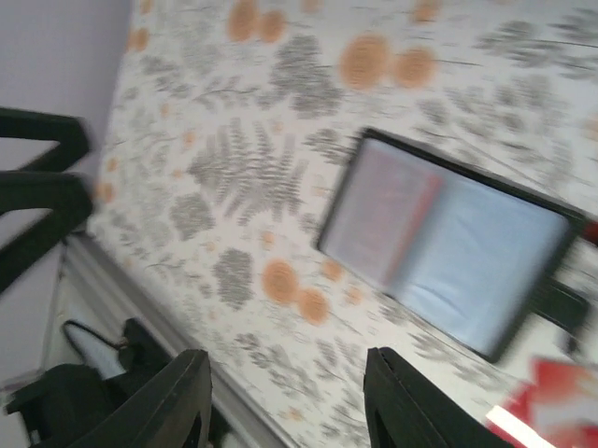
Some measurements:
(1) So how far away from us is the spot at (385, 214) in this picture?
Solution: That's 28.8 cm.
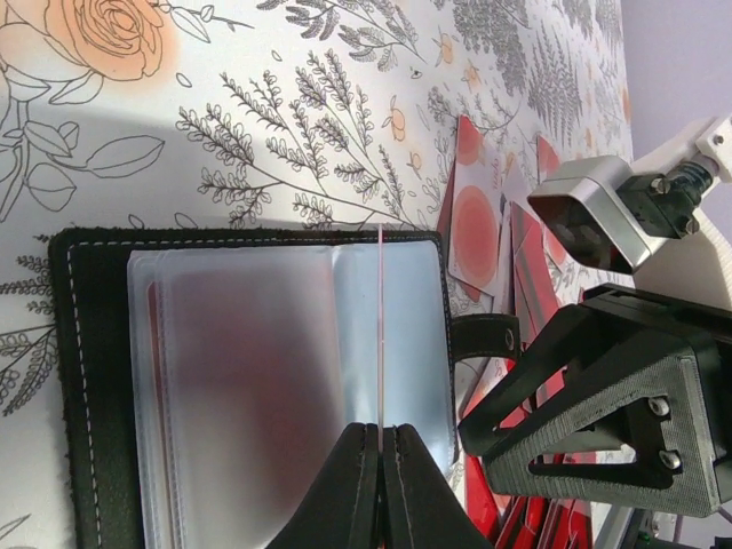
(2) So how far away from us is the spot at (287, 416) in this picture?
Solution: That's 13.6 cm.
